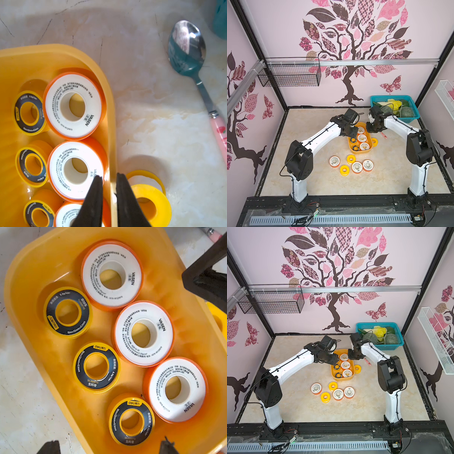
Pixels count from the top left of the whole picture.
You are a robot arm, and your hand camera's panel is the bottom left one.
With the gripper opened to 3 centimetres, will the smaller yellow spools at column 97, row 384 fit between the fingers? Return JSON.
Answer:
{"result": false}
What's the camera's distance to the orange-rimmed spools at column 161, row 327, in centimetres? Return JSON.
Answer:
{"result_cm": 22.0}
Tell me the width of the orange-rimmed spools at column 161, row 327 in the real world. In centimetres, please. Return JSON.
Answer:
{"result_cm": 6.6}
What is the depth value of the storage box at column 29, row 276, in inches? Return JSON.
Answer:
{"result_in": 7.4}
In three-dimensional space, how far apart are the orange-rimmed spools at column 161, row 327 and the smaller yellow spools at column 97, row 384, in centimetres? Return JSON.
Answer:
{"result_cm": 9.4}
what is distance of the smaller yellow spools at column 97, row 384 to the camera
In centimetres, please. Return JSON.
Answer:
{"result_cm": 21.5}
